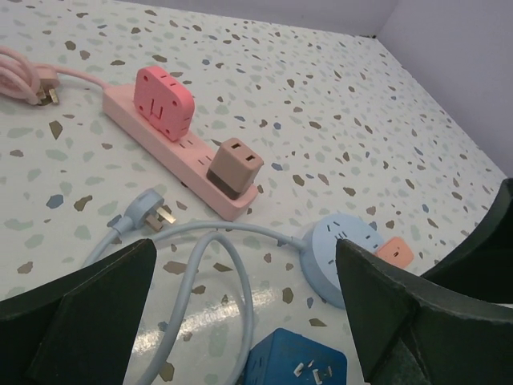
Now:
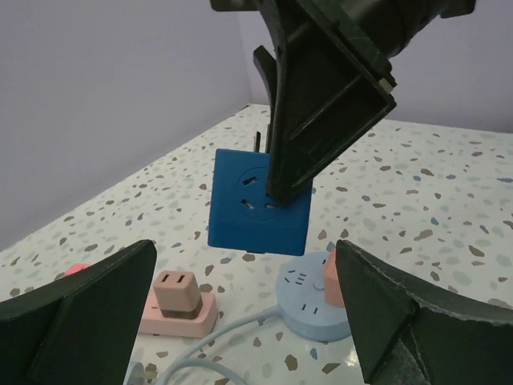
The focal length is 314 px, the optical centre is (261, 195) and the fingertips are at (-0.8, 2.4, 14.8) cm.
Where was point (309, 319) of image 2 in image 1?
[329, 275]
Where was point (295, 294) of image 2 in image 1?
[329, 246]
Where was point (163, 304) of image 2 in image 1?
[216, 167]
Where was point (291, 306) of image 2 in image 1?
[320, 253]
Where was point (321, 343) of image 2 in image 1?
[320, 298]
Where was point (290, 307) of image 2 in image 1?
[319, 254]
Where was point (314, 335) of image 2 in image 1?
[321, 289]
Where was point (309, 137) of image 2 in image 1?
out of view
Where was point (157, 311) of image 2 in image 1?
[204, 168]
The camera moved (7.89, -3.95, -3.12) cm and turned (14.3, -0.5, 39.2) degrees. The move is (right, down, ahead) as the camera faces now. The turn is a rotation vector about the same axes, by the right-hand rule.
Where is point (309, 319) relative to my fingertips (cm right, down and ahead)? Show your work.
Same point in image 1: (329, 275)
Lens distortion: small
Without the rotation = (329, 275) rotated by (-14.3, 0.5, -39.2) degrees = (402, 290)
Disparity in x = 402 − 309 = 93 px
Pixels from centre = 402 − 261 = 141 px
Depth = (focal length × move right − pixels from centre × move ahead) ÷ disparity = (314 × 7.89 − 141 × (-3.12)) ÷ 93 = (2477.46 − (-439.92)) ÷ 93 = 2917.38 ÷ 93 = 31.4 cm
Right of the camera ≈ 4.8 cm
Down from the camera ≈ 12.6 cm
Offset = (right, down, depth) − fingertips = (4.8, 12.6, 31.4) − (-0.8, 2.4, 14.8) = (5.6, 10.2, 16.6) cm
Between the fingers? no
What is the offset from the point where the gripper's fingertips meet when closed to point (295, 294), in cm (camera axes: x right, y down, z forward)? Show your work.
Same point in image 1: (329, 246)
Lens distortion: small
Without the rotation = (329, 246) rotated by (-14.3, 0.5, -39.2) degrees = (380, 265)
Disparity in x = 380 − 295 = 85 px
Pixels from centre = 380 − 261 = 119 px
Depth = (focal length × move right − pixels from centre × move ahead) ÷ disparity = (314 × 7.89 − 119 × (-3.12)) ÷ 85 = (2477.46 − (-371.28)) ÷ 85 = 2848.74 ÷ 85 = 33.5 cm
Right of the camera = (x − centre x) × depth ÷ focal length = (295 − 261) × 33.5 ÷ 314 = 3.6 cm
Down from the camera = (y − centre y) × depth ÷ focal length = (294 − 195) × 33.5 ÷ 314 = 10.6 cm
Offset = (right, down, depth) − fingertips = (3.6, 10.6, 33.5) − (-0.8, 2.4, 14.8) = (4.4, 8.2, 18.7) cm
Between the fingers? no
